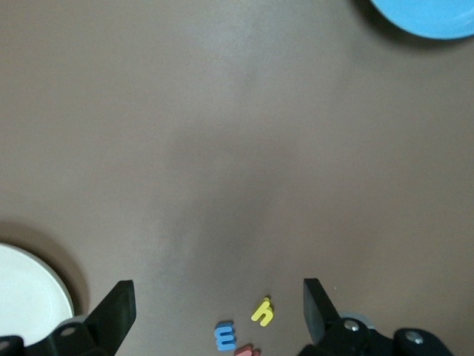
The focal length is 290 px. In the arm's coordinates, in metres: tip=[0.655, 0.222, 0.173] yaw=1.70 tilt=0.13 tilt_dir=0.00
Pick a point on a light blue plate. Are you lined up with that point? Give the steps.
Light blue plate: at (432, 18)
Spot straight below the gripper: (230, 194)
Gap right in the image ≈ 0.205 m
Gap up in the image ≈ 0.181 m
Image right, in the arm's axes = (cos(yaw), sin(yaw)) = (cos(1.70), sin(1.70)) = (-0.129, 0.992)
Image up, in the arm's axes = (-sin(yaw), cos(yaw)) = (-0.992, -0.129)
Move = gap right × image right + gap up × image up = 0.205 × (-0.129, 0.992) + 0.181 × (-0.992, -0.129) = (-0.206, 0.180) m
Target = tip + move = (0.655, 0.222) + (-0.206, 0.180) = (0.449, 0.402) m
Distance to move = √((-0.206)² + 0.180²) = 0.274 m
Lined up (within 0.02 m)? 0.274 ≥ 0.02, so no
